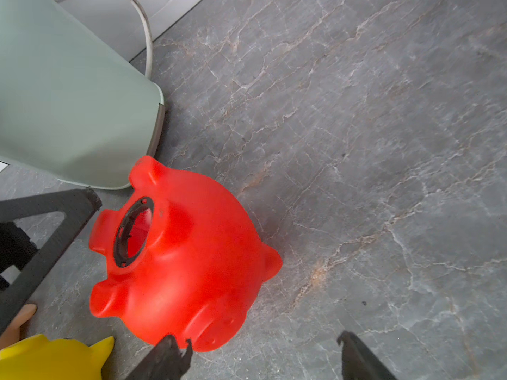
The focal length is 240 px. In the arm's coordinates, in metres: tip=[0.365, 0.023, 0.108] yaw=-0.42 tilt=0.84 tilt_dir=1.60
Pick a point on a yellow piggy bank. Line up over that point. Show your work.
Yellow piggy bank: at (37, 377)
Going straight down, the gripper lands at: (316, 315)
Error right in the picture ≈ -0.219 m
Error up in the picture ≈ -0.053 m
Picture right, in the arm's axes = (cos(yaw), sin(yaw)) = (cos(-0.42), sin(-0.42)) = (0.913, -0.408)
Picture up, in the arm's axes = (-sin(yaw), cos(yaw)) = (0.408, 0.913)
Move = error right × picture right + error up × picture up = -0.219 × (0.913, -0.408) + (-0.053) × (0.408, 0.913) = (-0.222, 0.041) m
Goal = tip + move = (0.365, 0.023) + (-0.222, 0.041) = (0.143, 0.064) m
Length of the move = √((-0.222)² + 0.041²) = 0.226 m
Already lined up (within 0.02 m)? 0.226 ≥ 0.02, so no
